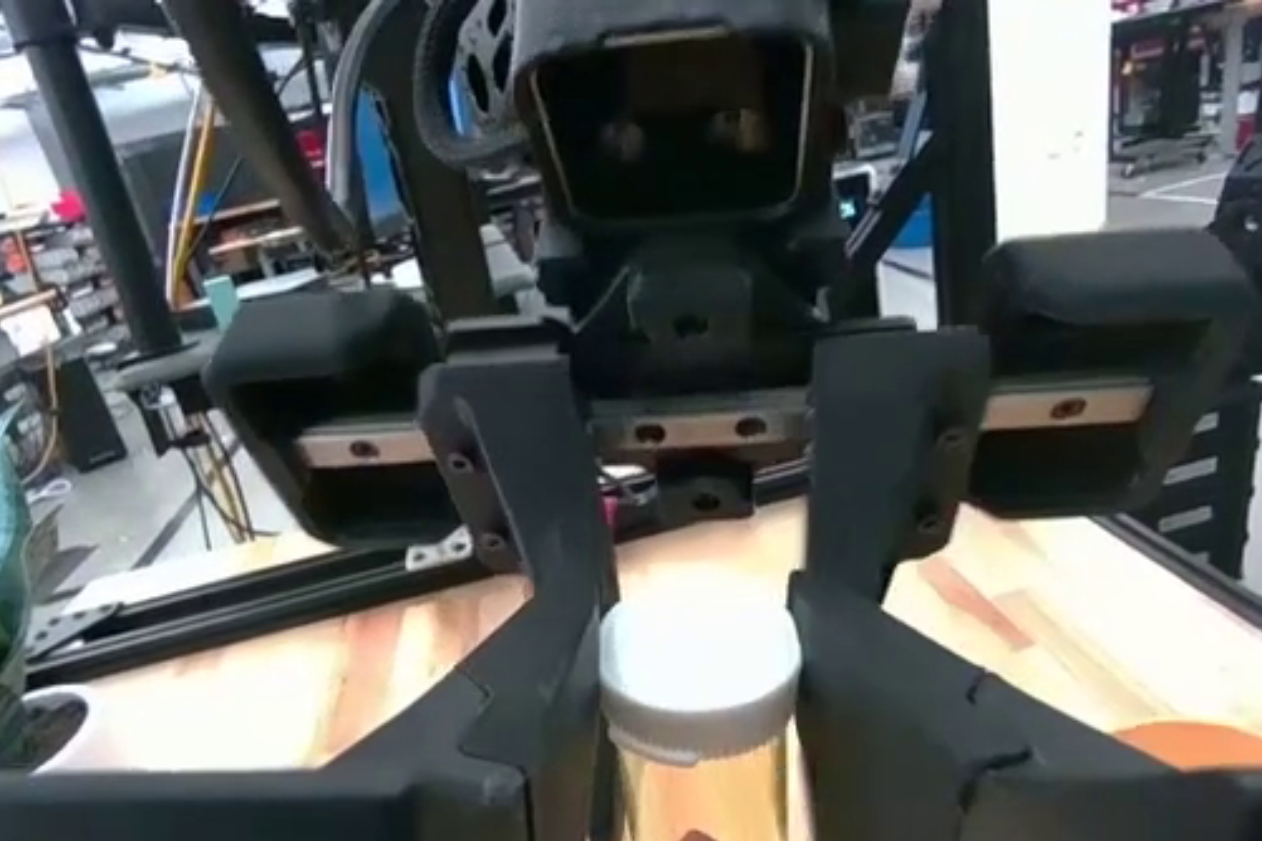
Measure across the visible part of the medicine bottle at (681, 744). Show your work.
True size ≈ 2.0 cm
Edges: (615, 744), (787, 744)
Size in the image = 787 - 615 = 172 px
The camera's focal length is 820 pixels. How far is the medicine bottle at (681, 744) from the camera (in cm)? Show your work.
Depth = focal length · true size / size in the image = 820 · 2.0 / 172 = 9.5 cm
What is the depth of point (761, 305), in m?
0.152
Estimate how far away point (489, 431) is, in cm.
14.1
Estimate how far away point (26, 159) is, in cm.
405.0
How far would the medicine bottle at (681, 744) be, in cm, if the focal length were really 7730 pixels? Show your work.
Depth = focal length · true size / size in the image = 7730 · 2.0 / 172 = 89.9 cm
